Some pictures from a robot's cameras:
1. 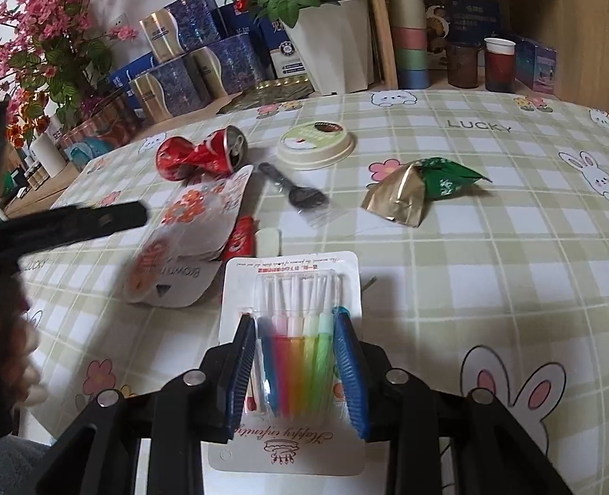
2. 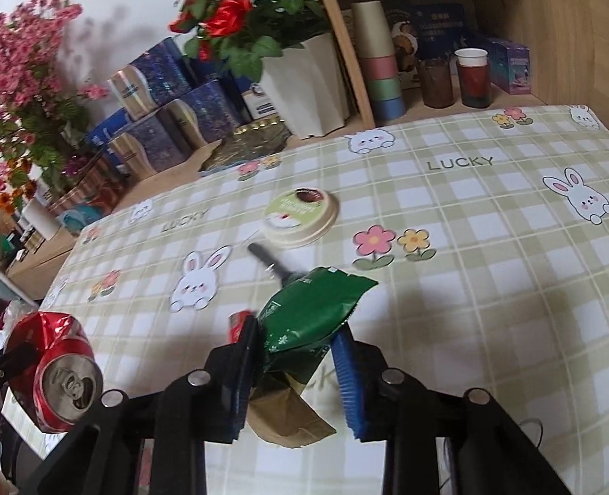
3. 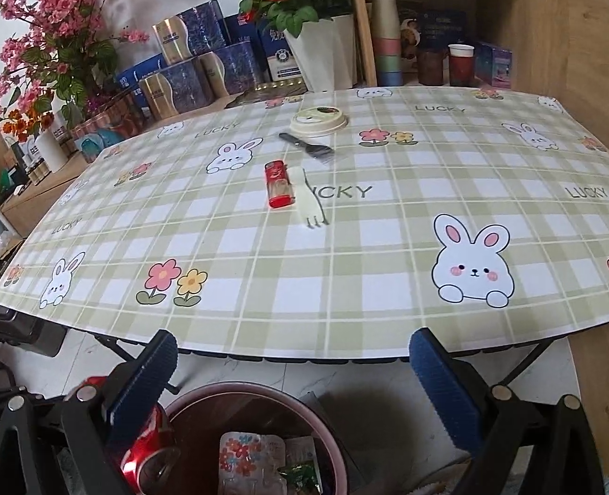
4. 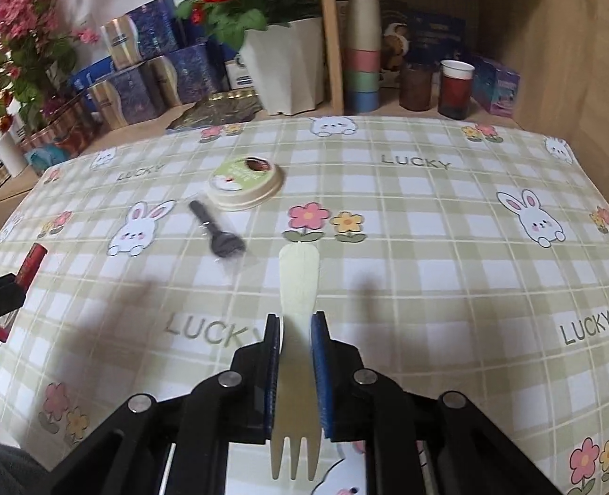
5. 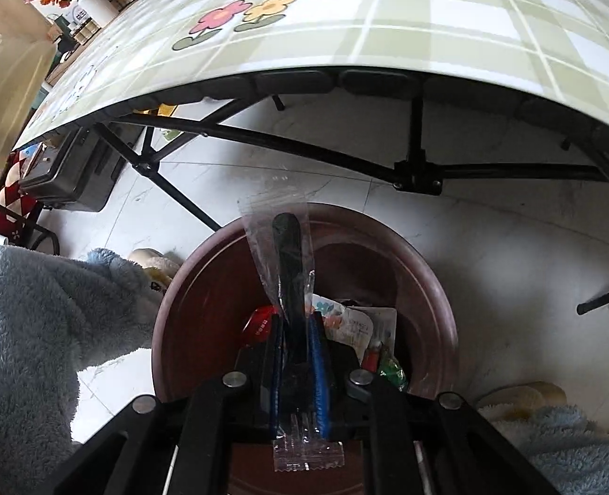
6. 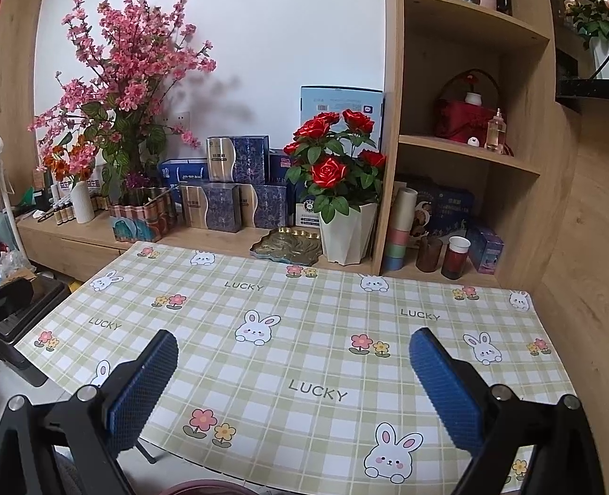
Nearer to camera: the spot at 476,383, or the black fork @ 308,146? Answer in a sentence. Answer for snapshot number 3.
Between the black fork @ 308,146 and the spot at 476,383, the nearer to the camera turns out to be the spot at 476,383.
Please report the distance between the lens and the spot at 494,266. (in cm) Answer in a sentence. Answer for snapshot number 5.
The distance from the camera to the spot at 494,266 is 48.1 centimeters.
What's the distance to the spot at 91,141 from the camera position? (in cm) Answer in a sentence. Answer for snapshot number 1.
The spot at 91,141 has a depth from the camera of 61.7 centimeters.
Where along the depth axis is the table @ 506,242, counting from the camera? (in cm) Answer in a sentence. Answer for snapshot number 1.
The range from the camera to the table @ 506,242 is 18.0 centimeters.
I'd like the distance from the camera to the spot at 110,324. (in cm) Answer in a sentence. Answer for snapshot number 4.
The spot at 110,324 appears at a camera distance of 22.3 centimeters.
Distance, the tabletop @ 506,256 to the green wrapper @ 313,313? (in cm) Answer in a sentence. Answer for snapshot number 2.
A string stretched from the tabletop @ 506,256 to the green wrapper @ 313,313 would measure 21.1 centimeters.
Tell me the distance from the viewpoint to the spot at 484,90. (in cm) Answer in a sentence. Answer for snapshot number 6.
Looking through the camera, the spot at 484,90 is about 73.1 centimeters away.
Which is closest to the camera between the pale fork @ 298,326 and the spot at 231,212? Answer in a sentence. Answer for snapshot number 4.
Of the pale fork @ 298,326 and the spot at 231,212, nearest the camera position is the pale fork @ 298,326.
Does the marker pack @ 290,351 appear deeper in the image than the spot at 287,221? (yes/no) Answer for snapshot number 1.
no
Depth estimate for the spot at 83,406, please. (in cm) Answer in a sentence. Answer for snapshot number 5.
The distance between the lens and the spot at 83,406 is 68.2 centimeters.
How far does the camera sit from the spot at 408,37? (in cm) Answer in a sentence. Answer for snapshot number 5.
The camera sees the spot at 408,37 at a depth of 7.5 centimeters.
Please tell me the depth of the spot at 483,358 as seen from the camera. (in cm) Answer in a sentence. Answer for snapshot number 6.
Measured from the camera, the spot at 483,358 is 47.2 centimeters away.
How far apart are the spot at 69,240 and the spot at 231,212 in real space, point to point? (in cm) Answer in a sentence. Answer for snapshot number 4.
The distance of the spot at 69,240 from the spot at 231,212 is about 25.7 centimeters.
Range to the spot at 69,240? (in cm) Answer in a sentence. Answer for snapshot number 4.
The range from the camera to the spot at 69,240 is 31.5 centimeters.
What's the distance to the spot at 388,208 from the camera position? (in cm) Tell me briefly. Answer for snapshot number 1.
The scene depth at the spot at 388,208 is 21.6 centimeters.
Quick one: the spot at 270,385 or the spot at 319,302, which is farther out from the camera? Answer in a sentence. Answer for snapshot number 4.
Between the spot at 319,302 and the spot at 270,385, the object deeper in the scene is the spot at 319,302.
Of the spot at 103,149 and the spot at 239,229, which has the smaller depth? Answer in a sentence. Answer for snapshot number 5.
Between the spot at 103,149 and the spot at 239,229, the one more in the foreground is the spot at 239,229.
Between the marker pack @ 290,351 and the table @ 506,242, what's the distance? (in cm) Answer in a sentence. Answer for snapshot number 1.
The estimated distance from the table @ 506,242 to the marker pack @ 290,351 is 17.6 centimeters.
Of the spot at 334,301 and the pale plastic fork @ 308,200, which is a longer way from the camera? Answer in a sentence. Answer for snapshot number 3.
Measured from the camera, the farther of the spot at 334,301 and the pale plastic fork @ 308,200 is the pale plastic fork @ 308,200.
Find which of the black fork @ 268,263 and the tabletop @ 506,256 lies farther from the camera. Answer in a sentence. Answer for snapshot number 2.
Between the black fork @ 268,263 and the tabletop @ 506,256, the greater distance from the camera belongs to the black fork.
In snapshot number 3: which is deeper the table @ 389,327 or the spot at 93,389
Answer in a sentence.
Of the table @ 389,327 and the spot at 93,389, the one with the larger depth is the table @ 389,327.
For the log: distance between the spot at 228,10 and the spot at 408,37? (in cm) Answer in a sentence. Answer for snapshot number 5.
The distance of the spot at 228,10 from the spot at 408,37 is about 12.3 centimeters.
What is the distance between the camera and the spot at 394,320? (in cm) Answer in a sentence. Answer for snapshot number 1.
The spot at 394,320 lies at roughly 16.5 centimeters from the camera.
